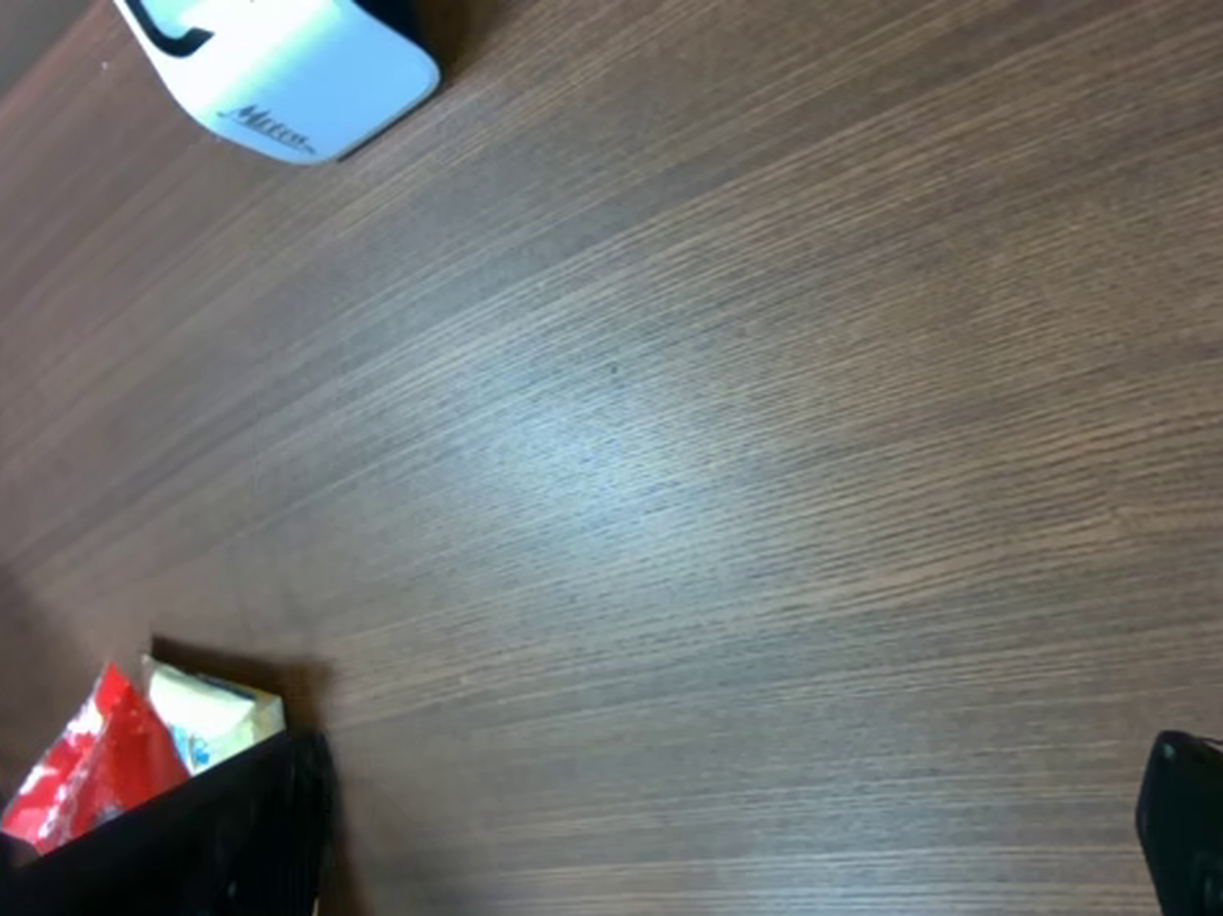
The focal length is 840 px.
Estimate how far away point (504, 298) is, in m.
0.328
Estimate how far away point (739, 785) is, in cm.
30.9
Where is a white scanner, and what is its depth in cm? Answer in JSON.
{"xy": [295, 73], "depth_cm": 29.7}
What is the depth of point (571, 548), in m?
0.329
